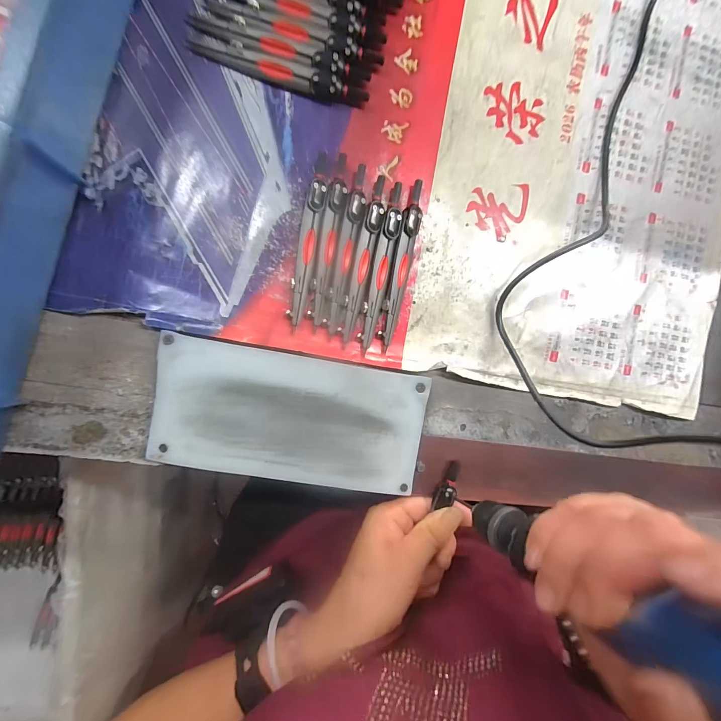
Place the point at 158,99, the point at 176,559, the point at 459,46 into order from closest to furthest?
the point at 158,99, the point at 459,46, the point at 176,559

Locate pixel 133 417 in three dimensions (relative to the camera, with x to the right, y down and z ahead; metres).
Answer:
(-0.164, 0.041, 0.259)

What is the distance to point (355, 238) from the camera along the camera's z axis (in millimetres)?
269

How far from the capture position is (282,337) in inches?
10.51

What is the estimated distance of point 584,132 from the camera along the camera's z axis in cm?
30.1

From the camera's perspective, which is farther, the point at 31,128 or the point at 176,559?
the point at 176,559

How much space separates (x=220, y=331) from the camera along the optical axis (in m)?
0.26

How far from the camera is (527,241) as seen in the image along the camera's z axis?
0.30 meters

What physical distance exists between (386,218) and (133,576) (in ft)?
2.07

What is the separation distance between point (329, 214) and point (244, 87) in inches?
4.41

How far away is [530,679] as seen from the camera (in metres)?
0.21

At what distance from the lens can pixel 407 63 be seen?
0.28 meters

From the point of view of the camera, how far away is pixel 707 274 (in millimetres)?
320

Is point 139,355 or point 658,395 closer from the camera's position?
point 139,355

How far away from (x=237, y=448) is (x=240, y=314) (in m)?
0.10

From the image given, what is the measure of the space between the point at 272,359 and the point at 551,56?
0.34 metres

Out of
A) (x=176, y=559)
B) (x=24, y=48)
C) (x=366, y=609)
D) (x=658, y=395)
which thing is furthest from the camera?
(x=176, y=559)

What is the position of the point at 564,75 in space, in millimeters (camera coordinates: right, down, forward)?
(170, -237, 296)

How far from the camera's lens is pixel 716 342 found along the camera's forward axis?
32.6 cm

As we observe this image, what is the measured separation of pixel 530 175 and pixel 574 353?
154mm

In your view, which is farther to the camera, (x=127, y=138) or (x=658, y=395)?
(x=658, y=395)

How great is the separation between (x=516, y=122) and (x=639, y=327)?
0.20 m

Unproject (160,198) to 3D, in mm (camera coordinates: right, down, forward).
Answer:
(-143, -116, 256)
